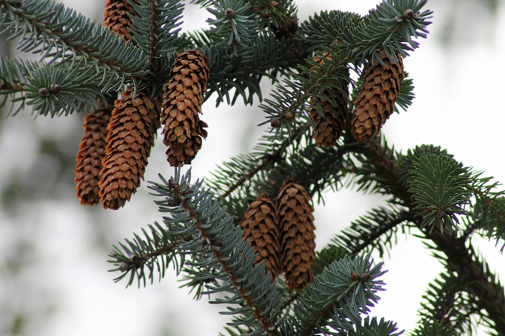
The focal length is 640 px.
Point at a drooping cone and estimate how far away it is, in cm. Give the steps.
Position in the image: (127, 147)
Endpoints: (112, 208), (142, 91)
Span in pixels = sqrt((142 - 112)^2 + (208 - 91)^2) = 121 px
Real span ≈ 8.2 cm
Depth = focal length * real span / span in pixels = 640 * 8.2 / 121 = 43.4 cm
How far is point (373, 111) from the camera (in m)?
0.437
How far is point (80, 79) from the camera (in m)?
0.447
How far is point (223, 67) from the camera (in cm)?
48.6
